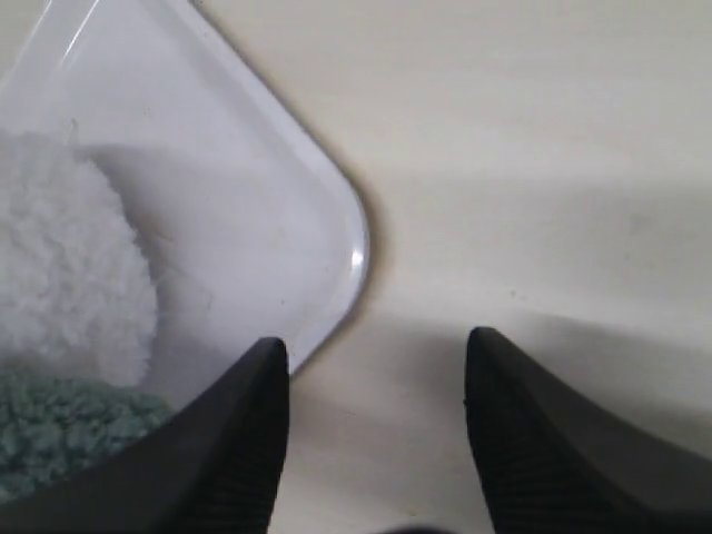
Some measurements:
Operator: What's the camera's distance to the point at (388,223) (centimetres)? Answer in JSON.
Robot: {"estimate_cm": 17.6}
Operator: Please report how much more distance separates the camera from the point at (41,125) than from the point at (278,159). Measure in centimetres. Answer in JSON.
Robot: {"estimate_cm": 6.2}
Operator: 6 centimetres — is the point at (632,51) closer than that to the camera? Answer in JSON.
Robot: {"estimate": false}
Operator: Relative to the camera, is the point at (50,94) nearer than the point at (658,457)? Answer in JSON.
Robot: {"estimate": false}
Operator: What distance separates the point at (522,424) from the camera (centimetres)? Answer in JSON.
Robot: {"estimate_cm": 8.4}
Operator: What distance separates the point at (278,159) from the point at (522,424) (centimetres)? Answer in JSON.
Robot: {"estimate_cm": 13.6}
Operator: How far is it from the point at (50,94) over to the point at (632,51) (centimetres)? Answer in JSON.
Robot: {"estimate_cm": 24.1}
